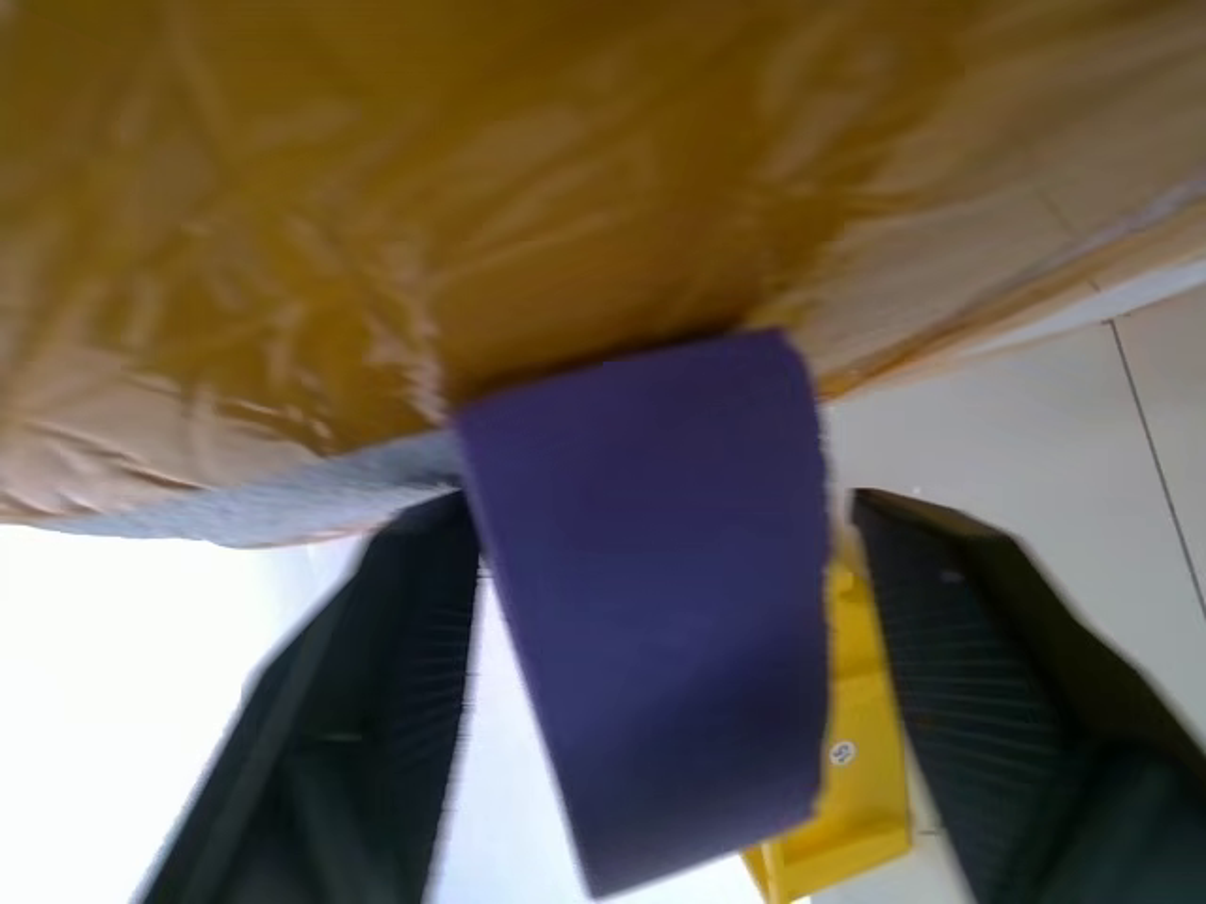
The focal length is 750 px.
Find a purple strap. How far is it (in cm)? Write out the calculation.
Location: (649, 601)
Opposite edges: (517, 656), (825, 562)
Span in pixels = sqrt((825 - 517)^2 + (656 - 562)^2) = 322 px
True span ≈ 3.3 cm
Depth = focal length * true span / span in pixels = 750 * 3.3 / 322 = 7.7 cm
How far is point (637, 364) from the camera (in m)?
0.07
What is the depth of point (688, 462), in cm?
7.3
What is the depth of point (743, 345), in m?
0.07
